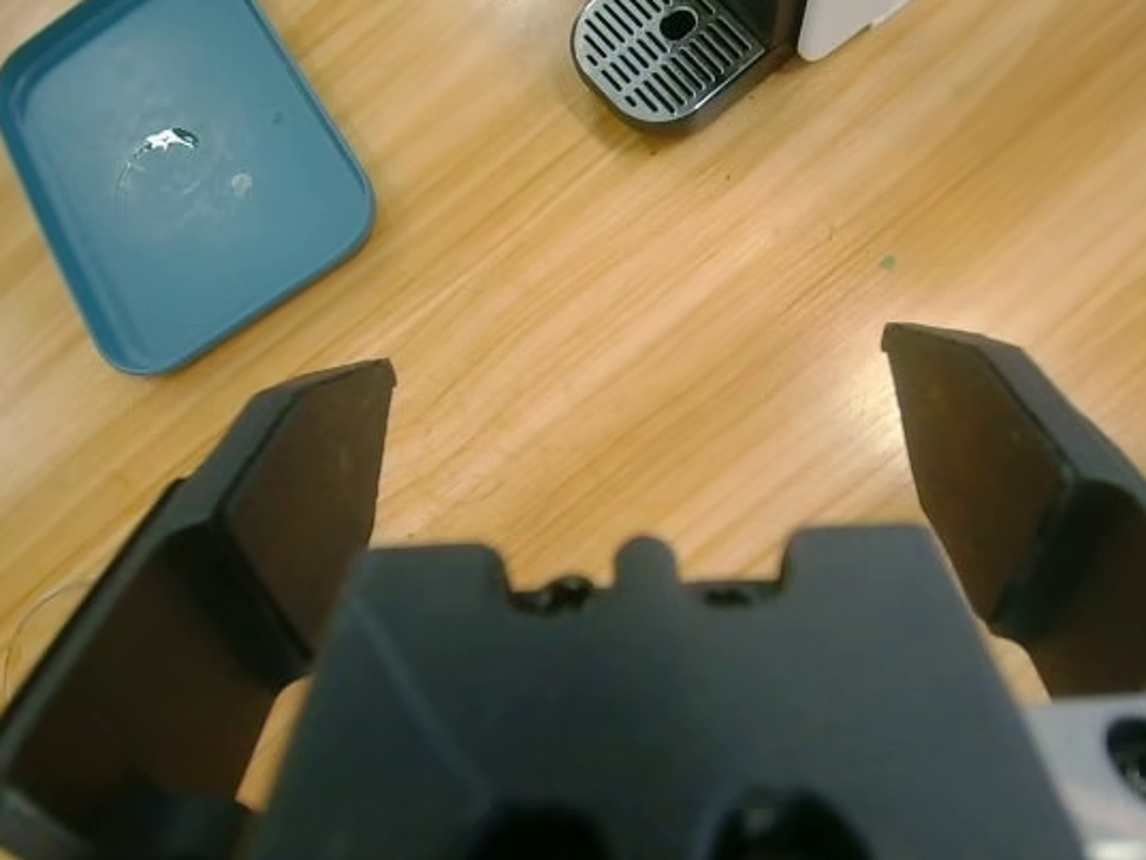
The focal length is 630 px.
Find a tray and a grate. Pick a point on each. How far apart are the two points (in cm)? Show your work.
Tray: pixel (193, 184), depth ≈ 35.5 cm
Grate: pixel (658, 45), depth ≈ 31.8 cm
Difference in the image plane ≈ 26.7 cm
Depth difference = 35.5 − 31.8 = 3.7 cm
Straight-line distance = √(difference in the image plane² + depth difference²) = √(26.7² + 3.7²) = 27.0 cm
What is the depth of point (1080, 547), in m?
0.075
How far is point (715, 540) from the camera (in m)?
0.306
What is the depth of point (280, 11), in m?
0.369
